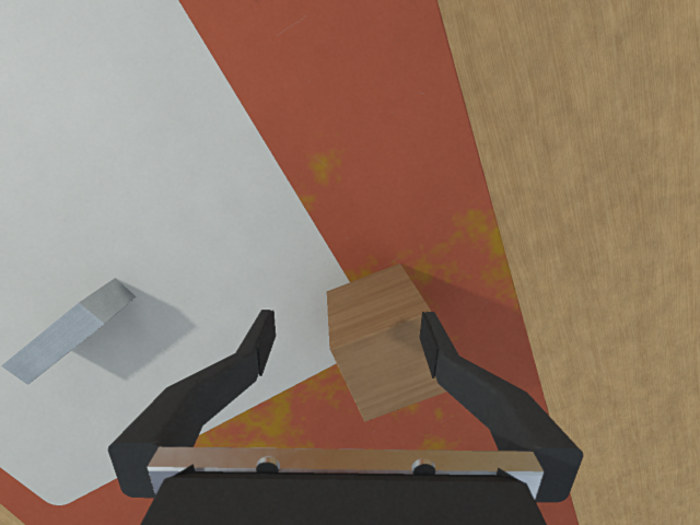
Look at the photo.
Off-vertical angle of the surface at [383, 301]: 0°
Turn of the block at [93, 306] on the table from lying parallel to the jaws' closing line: 37°
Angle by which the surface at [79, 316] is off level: 0°
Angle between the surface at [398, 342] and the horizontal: 0°
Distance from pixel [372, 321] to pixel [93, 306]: 18.6cm
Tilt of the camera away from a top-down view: 20°
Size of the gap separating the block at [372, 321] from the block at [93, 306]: 14.9cm
